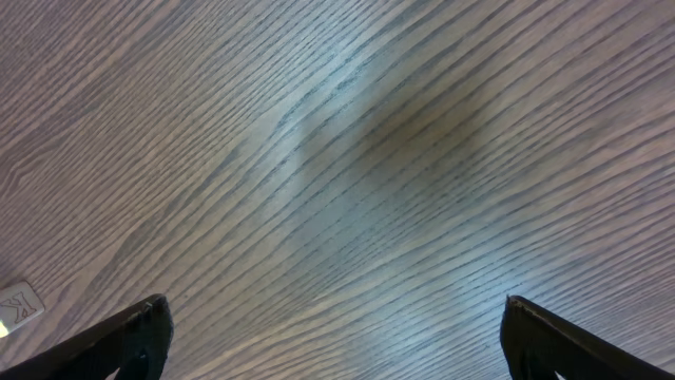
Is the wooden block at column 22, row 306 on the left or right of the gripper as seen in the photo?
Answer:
left
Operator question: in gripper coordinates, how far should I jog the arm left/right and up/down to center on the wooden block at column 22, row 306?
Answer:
9.8 inches to the left; 5.0 inches down
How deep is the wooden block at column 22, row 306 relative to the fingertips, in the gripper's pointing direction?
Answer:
5.3 inches
